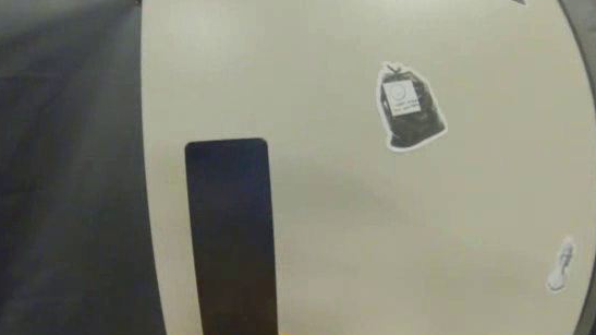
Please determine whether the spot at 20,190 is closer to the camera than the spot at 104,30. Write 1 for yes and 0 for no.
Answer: 1
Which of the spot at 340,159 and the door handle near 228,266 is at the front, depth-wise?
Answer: door handle near 228,266
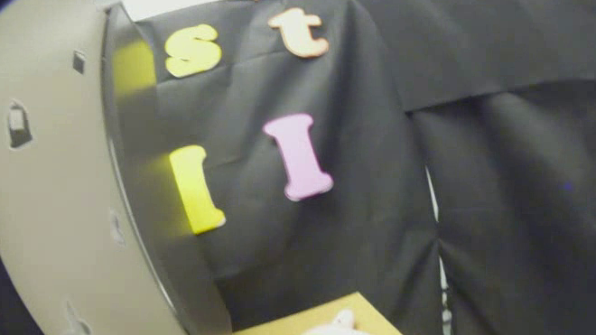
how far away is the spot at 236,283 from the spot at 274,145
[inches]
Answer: 20.3
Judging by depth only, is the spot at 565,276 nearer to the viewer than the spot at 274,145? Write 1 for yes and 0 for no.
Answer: 1
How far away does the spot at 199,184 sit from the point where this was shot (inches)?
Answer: 34.1
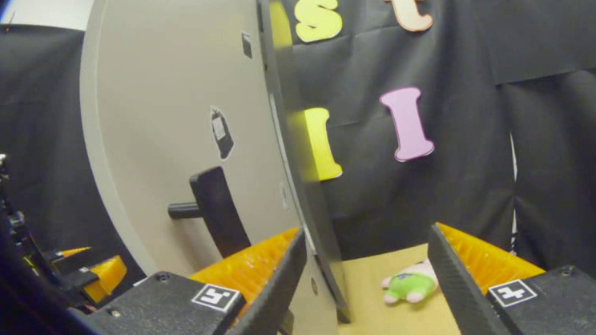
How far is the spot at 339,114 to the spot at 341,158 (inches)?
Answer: 7.2
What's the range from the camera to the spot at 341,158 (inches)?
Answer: 36.5
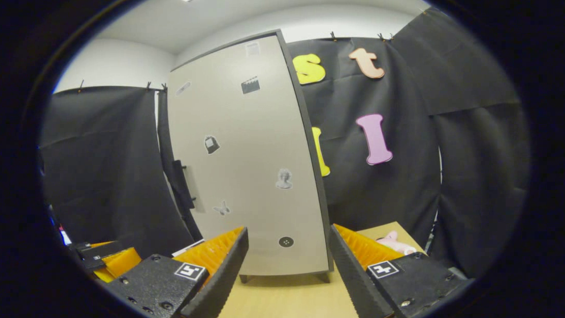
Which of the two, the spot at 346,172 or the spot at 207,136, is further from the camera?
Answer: spot at 346,172
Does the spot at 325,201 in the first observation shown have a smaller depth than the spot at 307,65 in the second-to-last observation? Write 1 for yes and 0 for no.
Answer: 1
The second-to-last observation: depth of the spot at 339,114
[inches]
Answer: 35.7
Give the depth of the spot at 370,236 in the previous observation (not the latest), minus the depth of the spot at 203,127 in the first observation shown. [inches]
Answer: 32.3
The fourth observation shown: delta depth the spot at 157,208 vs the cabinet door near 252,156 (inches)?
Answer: 17.4
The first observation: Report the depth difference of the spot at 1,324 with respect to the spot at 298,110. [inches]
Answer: 18.0
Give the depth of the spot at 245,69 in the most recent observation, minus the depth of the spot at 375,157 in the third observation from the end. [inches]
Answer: -23.5
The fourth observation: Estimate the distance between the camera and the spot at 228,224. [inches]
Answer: 15.4
